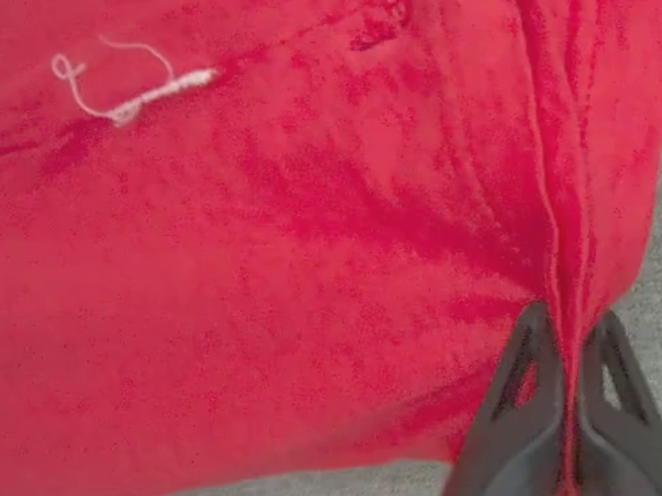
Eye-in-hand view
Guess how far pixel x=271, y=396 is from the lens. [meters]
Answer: 0.137 m.
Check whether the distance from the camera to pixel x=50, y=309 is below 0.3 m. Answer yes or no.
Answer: Yes
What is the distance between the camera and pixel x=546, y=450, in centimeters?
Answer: Roughly 7.5 cm from the viewpoint.
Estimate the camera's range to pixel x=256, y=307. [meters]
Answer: Roughly 0.137 m from the viewpoint.
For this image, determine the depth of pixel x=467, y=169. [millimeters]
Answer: 115 mm from the camera.
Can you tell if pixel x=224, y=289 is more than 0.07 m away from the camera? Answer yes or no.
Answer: Yes
